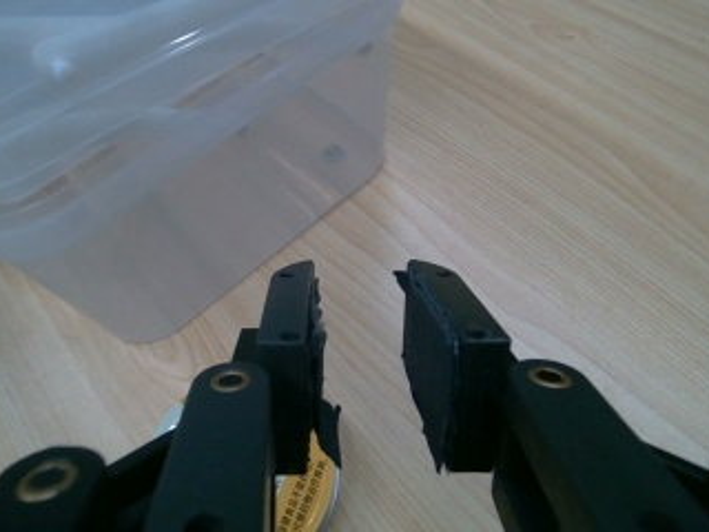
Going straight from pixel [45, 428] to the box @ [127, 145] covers 5.5in.
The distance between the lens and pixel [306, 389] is 3.0in.
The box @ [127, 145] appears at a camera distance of 5.3in.
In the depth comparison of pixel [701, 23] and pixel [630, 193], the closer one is pixel [630, 193].
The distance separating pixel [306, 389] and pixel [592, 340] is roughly 6.9in.
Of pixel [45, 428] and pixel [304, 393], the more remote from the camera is pixel [45, 428].
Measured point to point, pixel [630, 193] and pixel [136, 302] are 9.4in apart.
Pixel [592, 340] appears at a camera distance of 8.4in.
